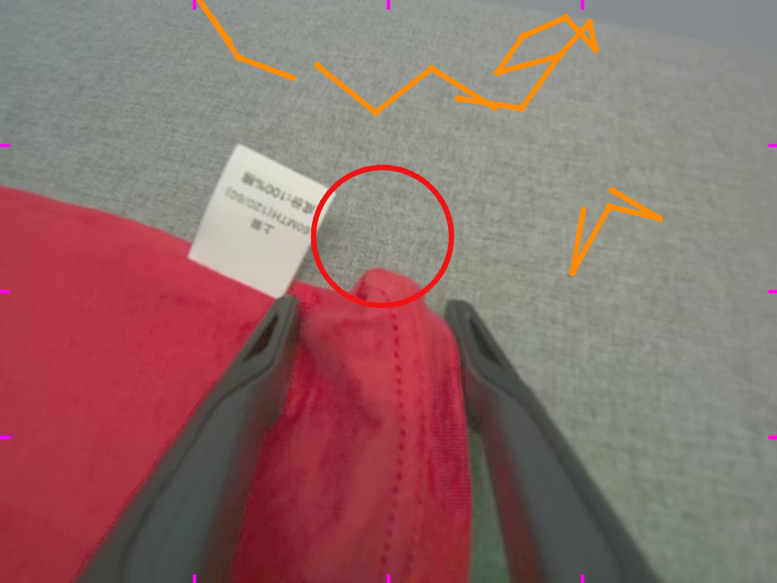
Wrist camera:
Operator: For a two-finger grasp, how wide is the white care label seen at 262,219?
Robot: 1.1 inches
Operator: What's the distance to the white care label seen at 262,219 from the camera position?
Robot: 3.8 inches
